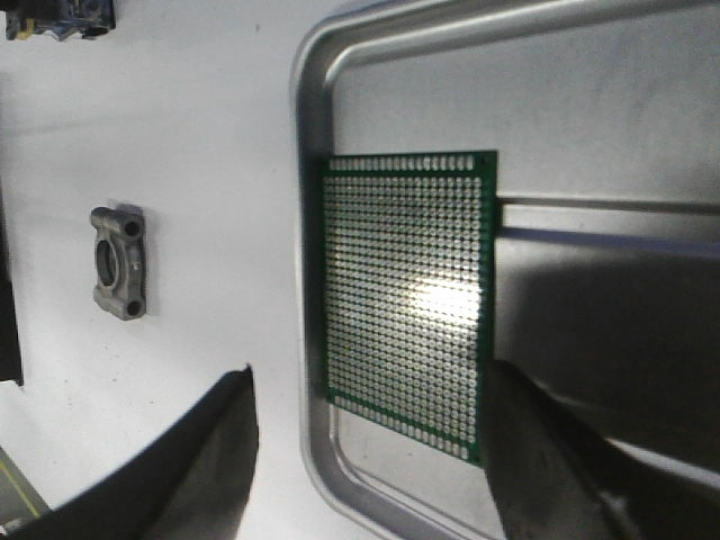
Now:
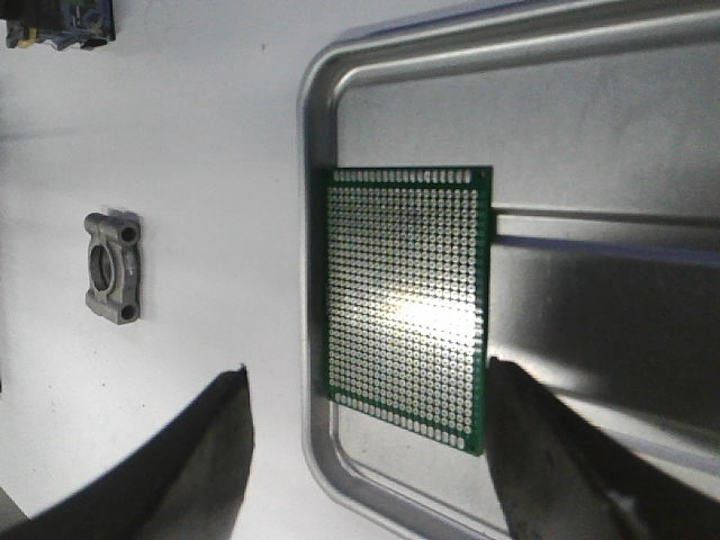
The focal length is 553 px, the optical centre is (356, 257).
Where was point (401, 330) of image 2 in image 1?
[400, 330]
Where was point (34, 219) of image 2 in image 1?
[46, 213]
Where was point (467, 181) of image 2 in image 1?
[469, 168]
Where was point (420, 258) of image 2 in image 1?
[420, 253]
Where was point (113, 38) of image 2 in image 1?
[113, 26]
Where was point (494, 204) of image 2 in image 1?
[499, 192]
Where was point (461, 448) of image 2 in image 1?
[465, 458]
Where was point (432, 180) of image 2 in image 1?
[432, 167]
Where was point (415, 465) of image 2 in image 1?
[418, 475]
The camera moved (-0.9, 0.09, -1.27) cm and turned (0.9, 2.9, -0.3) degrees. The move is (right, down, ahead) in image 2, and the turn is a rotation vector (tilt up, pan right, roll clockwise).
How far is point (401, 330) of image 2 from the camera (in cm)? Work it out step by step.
Match in image 1: (400, 330)
Lens distortion: small
With the camera's turn undone = (400, 330) rotated by (-0.9, -2.9, 0.3) degrees = (372, 339)
Disparity in x = 372 - 401 = -29 px
Pixels from centre = 372 - 356 = 16 px
Depth = (focal length * move right - pixels from centre * move ahead) / disparity = (553 * (-0.9) - 16 * (-1.27)) / (-29) = (-497.7 - (-20.32)) / (-29) = -477.38 / (-29) = 16.5 cm
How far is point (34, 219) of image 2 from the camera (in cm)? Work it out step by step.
Match in image 1: (46, 213)
Lens distortion: small
With the camera's turn undone = (46, 213) rotated by (-0.9, -2.9, 0.3) degrees = (9, 219)
Disparity in x = 9 - 34 = -25 px
Pixels from centre = 9 - 356 = -347 px
Depth = (focal length * move right - pixels from centre * move ahead) / disparity = (553 * (-0.9) - (-347) * (-1.27)) / (-25) = (-497.7 - 440.69) / (-25) = -938.39 / (-25) = 37.5 cm
